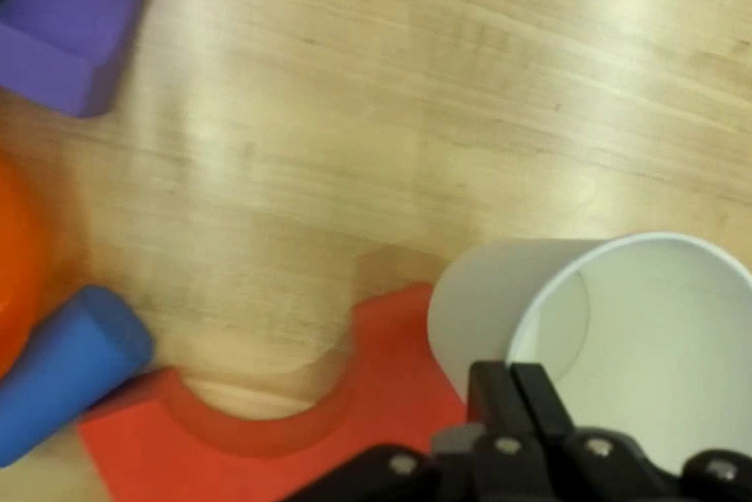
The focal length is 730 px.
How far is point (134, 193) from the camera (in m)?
0.288
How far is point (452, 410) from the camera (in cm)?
29.2
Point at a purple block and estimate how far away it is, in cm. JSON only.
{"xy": [52, 43], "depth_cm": 24.0}
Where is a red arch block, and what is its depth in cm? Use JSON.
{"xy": [221, 473], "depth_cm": 29.3}
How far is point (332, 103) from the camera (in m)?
0.282
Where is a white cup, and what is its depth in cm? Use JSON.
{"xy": [670, 324], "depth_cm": 22.3}
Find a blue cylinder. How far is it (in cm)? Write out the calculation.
Location: (46, 378)
Endpoints: (22, 355), (78, 417)
Span in the image = sqrt((78 - 22)^2 + (417 - 355)^2) = 84 px
True span: about 3.1 cm
Distance = focal length * true span / span in the image = 730 * 3.1 / 84 = 26.9 cm
